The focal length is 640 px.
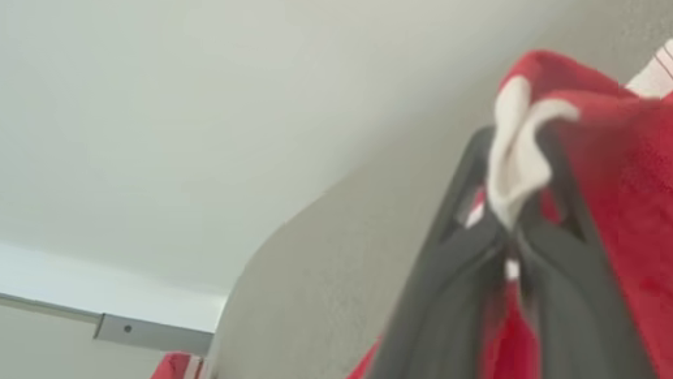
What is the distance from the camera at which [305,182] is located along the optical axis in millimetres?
835

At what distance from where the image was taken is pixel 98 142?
33.18 inches

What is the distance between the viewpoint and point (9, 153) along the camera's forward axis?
2.966 feet

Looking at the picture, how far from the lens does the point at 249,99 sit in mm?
710

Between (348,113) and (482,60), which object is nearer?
(482,60)

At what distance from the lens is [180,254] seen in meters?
1.084

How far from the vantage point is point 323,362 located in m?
0.418

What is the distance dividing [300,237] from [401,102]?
6.87 inches

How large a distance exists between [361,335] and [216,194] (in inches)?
21.61

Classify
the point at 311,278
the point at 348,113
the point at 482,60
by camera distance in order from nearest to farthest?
the point at 311,278, the point at 482,60, the point at 348,113

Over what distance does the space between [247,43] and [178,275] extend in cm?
60.8

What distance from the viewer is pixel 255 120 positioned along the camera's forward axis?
2.431ft

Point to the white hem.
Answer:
[516,137]

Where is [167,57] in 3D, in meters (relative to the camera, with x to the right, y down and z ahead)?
(-0.157, -0.128, 0.681)

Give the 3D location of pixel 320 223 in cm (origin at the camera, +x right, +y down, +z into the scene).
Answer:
(-1.0, 2.7, 55.0)

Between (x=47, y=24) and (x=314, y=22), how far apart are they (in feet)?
0.831

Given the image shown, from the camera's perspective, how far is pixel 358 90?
65.9cm

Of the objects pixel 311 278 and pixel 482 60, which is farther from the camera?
pixel 482 60
